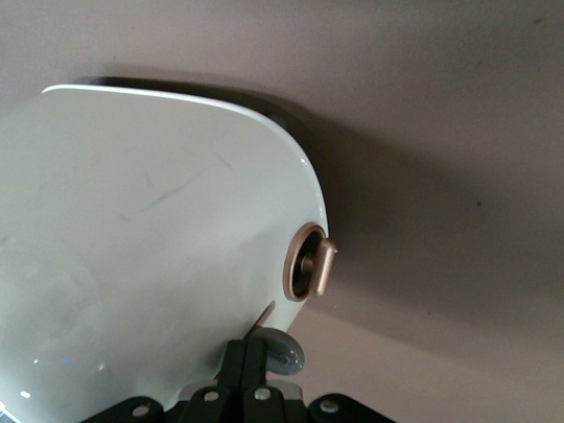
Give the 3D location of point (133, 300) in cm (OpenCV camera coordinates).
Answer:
(-4.8, 2.8, 12.8)

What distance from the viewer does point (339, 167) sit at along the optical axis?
206 mm

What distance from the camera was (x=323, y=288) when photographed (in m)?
0.196

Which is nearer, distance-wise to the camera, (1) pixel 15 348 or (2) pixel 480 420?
(1) pixel 15 348

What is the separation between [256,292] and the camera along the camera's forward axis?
0.540 ft

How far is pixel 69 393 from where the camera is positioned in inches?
4.47

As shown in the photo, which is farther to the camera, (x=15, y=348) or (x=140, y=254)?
(x=140, y=254)

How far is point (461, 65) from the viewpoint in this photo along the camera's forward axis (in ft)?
0.486

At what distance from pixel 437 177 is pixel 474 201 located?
1.9 cm

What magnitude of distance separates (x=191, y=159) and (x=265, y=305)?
6.9cm

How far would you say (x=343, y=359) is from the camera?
1.041 feet

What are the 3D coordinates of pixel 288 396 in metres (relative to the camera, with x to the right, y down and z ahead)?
(0.002, 0.051, 0.110)

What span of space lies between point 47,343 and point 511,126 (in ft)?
0.567

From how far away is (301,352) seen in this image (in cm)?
15.3

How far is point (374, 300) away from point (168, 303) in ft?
0.510

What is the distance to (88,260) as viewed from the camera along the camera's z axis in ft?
0.422

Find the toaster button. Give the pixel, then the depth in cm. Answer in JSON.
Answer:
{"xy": [323, 266], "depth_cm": 19.3}
